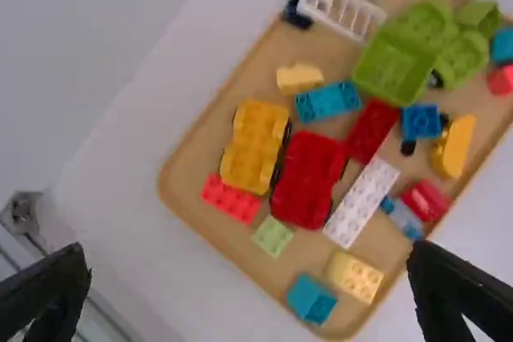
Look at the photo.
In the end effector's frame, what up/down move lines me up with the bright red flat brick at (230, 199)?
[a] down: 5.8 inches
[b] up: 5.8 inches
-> [a] down: 5.8 inches
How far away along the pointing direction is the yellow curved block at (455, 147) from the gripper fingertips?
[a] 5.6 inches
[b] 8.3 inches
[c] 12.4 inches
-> [b] 8.3 inches
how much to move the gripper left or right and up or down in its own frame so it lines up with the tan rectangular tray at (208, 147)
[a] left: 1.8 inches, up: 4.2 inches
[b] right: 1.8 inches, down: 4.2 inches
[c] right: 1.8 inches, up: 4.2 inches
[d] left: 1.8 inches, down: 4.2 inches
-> [d] left: 1.8 inches, down: 4.2 inches
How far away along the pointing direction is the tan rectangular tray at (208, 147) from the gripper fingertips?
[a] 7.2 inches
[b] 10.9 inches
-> [b] 10.9 inches
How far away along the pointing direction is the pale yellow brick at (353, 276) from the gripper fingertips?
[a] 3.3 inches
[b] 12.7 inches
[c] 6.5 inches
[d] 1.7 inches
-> [c] 6.5 inches
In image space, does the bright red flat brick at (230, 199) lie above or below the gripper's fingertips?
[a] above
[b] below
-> [a] above
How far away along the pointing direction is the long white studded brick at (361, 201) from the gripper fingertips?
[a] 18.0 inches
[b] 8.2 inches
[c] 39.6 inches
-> [b] 8.2 inches
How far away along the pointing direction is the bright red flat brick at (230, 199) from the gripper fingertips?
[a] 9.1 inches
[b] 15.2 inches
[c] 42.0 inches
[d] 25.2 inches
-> [a] 9.1 inches
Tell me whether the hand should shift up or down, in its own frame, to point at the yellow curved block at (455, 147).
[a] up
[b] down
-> [b] down
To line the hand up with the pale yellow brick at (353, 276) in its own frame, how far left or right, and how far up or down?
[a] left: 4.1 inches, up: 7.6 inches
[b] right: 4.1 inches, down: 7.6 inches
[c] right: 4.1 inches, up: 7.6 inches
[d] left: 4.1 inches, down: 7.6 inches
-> [b] right: 4.1 inches, down: 7.6 inches
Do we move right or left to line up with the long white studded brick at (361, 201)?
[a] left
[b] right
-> [b] right
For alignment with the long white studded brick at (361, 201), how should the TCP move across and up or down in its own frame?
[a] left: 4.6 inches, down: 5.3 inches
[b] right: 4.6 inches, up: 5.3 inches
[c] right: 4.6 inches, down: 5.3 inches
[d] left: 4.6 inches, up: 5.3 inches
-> [c] right: 4.6 inches, down: 5.3 inches
